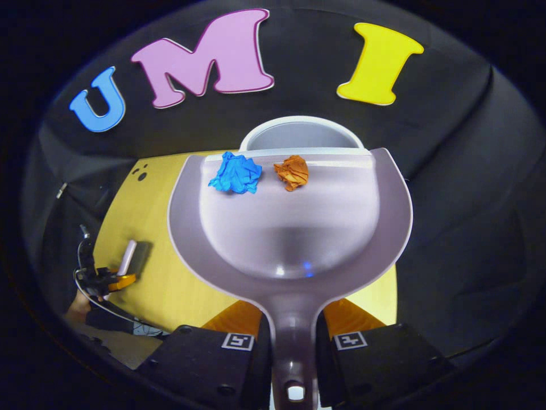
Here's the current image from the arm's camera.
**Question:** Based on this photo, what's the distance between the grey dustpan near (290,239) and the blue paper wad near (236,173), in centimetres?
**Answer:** approximately 9 cm

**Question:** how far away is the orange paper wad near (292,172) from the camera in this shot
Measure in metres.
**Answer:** approximately 0.17 m

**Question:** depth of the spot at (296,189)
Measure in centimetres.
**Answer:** approximately 17 cm

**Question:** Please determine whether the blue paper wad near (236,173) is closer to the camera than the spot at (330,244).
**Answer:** nope

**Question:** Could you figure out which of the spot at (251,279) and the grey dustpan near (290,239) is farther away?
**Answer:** the grey dustpan near (290,239)

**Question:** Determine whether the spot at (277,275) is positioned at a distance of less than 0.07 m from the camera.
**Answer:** nope

